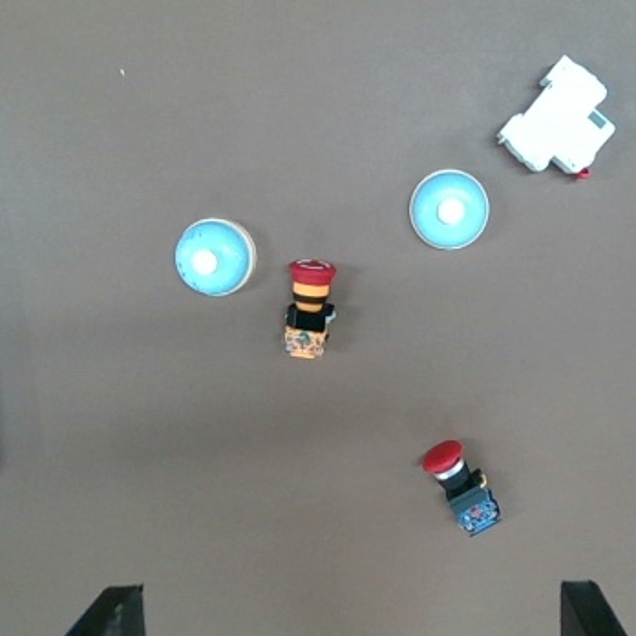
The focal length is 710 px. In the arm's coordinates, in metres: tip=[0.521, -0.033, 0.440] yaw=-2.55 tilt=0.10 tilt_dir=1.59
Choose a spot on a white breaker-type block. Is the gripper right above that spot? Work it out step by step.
White breaker-type block: at (563, 127)
Spot straight below the gripper: (409, 304)
Offset right in the picture ≈ 0.118 m
Offset up in the picture ≈ 0.141 m
Picture right, in the arm's axes = (cos(yaw), sin(yaw)) = (cos(-2.55), sin(-2.55)) = (-0.830, -0.558)
Picture up, in the arm's axes = (-sin(yaw), cos(yaw)) = (0.558, -0.830)
Move = offset right · picture right + offset up · picture up = 0.118 · (-0.830, -0.558) + 0.141 · (0.558, -0.830) = (-0.019, -0.183) m
Target = tip + move = (0.521, -0.033) + (-0.019, -0.183) = (0.502, -0.216) m
Distance to move = √((-0.019)² + (-0.183)²) = 0.184 m
Lined up (within 0.02 m)? 0.184 ≥ 0.02, so no
